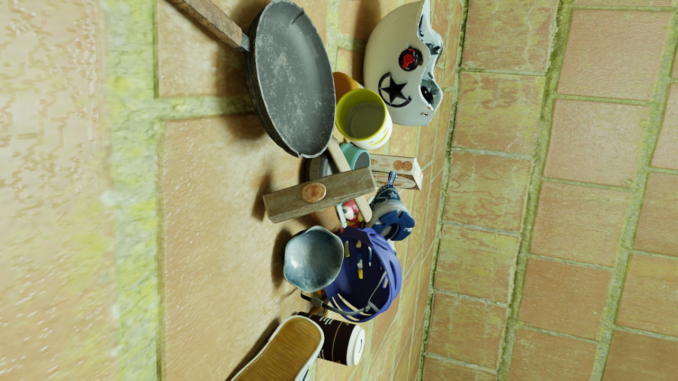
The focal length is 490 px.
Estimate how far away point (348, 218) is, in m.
0.991
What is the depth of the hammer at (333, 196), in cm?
81.6
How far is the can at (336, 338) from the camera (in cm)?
86.3
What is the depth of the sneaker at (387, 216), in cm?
108.8
